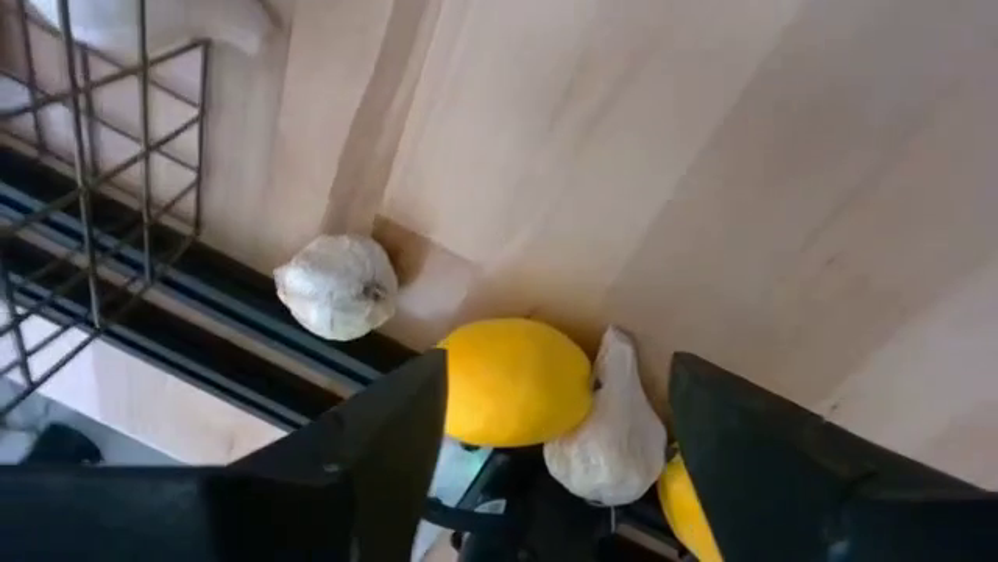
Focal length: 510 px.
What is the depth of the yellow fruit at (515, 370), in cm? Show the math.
Physical size: about 4.6 cm
Edge pixels: (511, 318), (522, 446)
Apparent size = sqrt((522 - 511)^2 + (446 - 318)^2) = 128 px
Distance = focal length * physical size / apparent size = 510 * 4.6 / 128 = 18.3 cm
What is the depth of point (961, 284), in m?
0.164
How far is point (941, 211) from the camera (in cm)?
15.4
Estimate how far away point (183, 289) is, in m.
0.221
